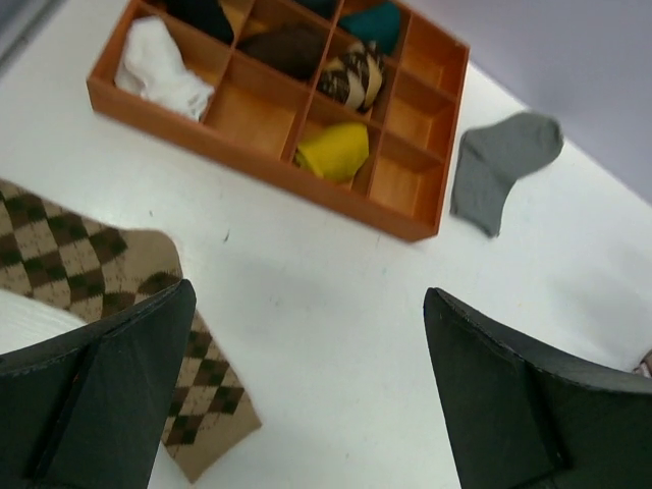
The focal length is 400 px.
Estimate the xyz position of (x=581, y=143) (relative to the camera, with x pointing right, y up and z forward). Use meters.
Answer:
(0.406, 0.164, 0.624)

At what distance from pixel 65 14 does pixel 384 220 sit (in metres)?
0.353

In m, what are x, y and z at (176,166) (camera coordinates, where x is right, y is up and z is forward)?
(-0.138, 0.075, 0.371)

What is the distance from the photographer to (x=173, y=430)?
321 millimetres

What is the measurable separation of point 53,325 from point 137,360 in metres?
0.262

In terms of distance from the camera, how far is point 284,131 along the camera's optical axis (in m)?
0.417

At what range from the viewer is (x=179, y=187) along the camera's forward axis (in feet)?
1.211

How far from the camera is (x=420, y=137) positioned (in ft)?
1.624

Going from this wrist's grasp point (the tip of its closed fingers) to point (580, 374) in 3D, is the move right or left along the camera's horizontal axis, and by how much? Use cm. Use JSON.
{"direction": "right", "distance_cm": 5.3}

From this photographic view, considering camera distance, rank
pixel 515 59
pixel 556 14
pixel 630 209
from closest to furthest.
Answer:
pixel 556 14
pixel 515 59
pixel 630 209

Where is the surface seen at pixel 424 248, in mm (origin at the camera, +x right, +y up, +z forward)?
(118, -1, 471)

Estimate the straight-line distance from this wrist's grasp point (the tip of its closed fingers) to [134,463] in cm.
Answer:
7.4

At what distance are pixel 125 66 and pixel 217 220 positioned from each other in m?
0.152

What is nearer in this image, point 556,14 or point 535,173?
point 556,14

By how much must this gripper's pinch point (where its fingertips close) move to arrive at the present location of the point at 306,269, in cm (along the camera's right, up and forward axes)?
(-1.3, -0.5, 25.6)

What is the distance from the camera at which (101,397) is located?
8.8 centimetres

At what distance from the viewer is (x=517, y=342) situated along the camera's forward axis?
0.093 meters

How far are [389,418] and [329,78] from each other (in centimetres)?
35.0

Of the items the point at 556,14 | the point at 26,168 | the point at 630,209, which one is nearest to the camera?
the point at 26,168

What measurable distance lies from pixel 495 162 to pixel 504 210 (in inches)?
2.60

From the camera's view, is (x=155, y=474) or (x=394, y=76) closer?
(x=155, y=474)

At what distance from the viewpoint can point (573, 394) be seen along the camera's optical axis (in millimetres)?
61

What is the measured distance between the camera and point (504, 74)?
22.14 inches

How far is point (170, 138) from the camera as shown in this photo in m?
0.362

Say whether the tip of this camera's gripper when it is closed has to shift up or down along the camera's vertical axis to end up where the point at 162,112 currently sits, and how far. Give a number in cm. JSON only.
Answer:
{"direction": "up", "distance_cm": 12.8}

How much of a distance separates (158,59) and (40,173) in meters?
0.136

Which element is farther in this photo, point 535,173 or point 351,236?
point 535,173
